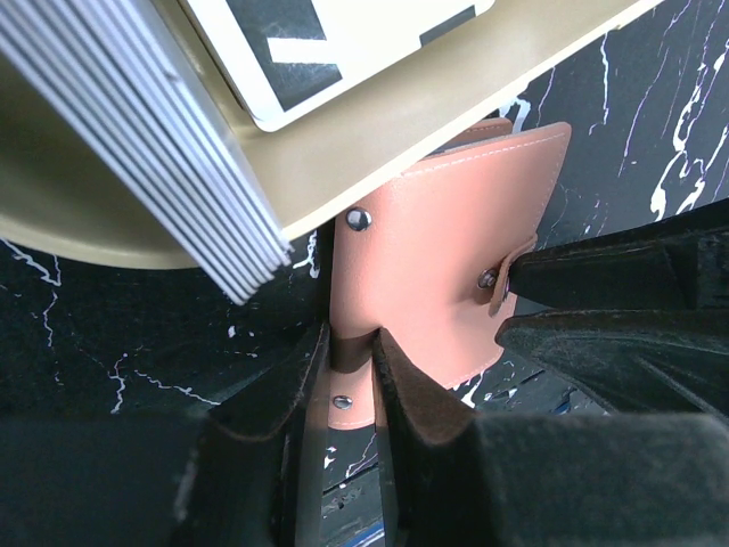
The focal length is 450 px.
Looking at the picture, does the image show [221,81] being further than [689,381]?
No

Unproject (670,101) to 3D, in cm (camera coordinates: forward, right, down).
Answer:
(19.7, 14.0, -7.8)

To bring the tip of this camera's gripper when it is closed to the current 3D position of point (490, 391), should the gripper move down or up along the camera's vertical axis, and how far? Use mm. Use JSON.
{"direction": "down", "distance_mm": 46}

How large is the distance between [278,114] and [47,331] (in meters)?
0.072

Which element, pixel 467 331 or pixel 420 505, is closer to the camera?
pixel 420 505

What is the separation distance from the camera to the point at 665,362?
120mm

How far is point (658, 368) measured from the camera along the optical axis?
12.2 cm

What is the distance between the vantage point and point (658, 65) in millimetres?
177

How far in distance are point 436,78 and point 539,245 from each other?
0.441ft

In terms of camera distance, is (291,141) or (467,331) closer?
(291,141)

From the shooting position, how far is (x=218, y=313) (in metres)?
0.123

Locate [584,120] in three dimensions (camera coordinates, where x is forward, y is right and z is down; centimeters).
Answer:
(16.9, 8.8, -6.0)

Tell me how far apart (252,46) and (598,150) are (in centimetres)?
16.4

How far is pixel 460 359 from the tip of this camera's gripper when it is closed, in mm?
62

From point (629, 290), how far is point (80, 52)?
15.3cm

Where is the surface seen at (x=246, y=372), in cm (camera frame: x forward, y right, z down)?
(14.1, -3.5, 3.0)

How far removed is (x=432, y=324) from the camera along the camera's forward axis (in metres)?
0.161

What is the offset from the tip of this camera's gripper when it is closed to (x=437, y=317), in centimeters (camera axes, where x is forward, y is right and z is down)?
(1.1, 3.1, -0.4)

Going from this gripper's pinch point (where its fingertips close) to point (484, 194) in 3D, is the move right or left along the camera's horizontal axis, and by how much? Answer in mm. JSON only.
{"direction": "right", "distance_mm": 40}

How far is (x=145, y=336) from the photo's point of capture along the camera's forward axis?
115mm

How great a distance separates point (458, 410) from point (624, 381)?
3.20 inches

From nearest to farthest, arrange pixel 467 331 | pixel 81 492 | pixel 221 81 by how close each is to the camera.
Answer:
pixel 81 492, pixel 221 81, pixel 467 331

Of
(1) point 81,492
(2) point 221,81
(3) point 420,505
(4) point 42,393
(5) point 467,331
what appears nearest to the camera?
(1) point 81,492

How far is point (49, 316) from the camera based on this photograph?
9.9 cm

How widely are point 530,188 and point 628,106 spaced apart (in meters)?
0.076

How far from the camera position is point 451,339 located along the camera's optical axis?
6.86 inches

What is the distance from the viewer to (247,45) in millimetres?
74
